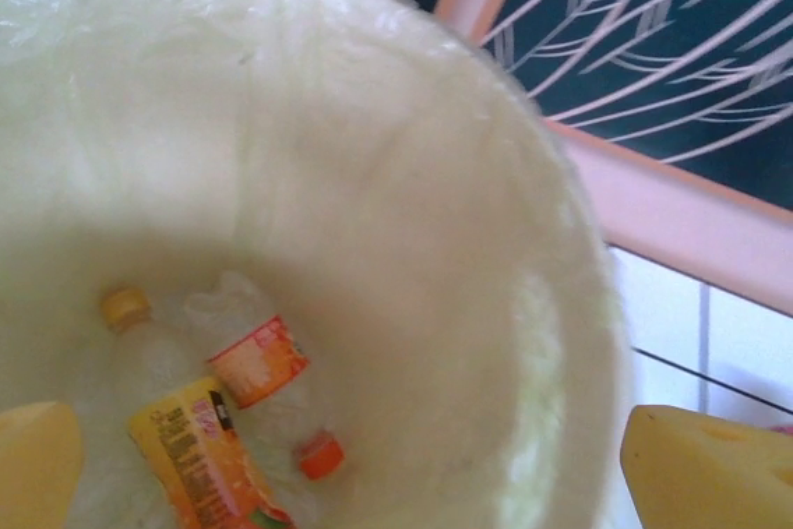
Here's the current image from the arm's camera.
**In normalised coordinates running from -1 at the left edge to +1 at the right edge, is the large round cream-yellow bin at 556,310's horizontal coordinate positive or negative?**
Positive.

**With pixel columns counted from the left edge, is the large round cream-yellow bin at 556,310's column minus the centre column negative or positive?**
Positive.

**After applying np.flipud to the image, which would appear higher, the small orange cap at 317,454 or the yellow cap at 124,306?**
The small orange cap.

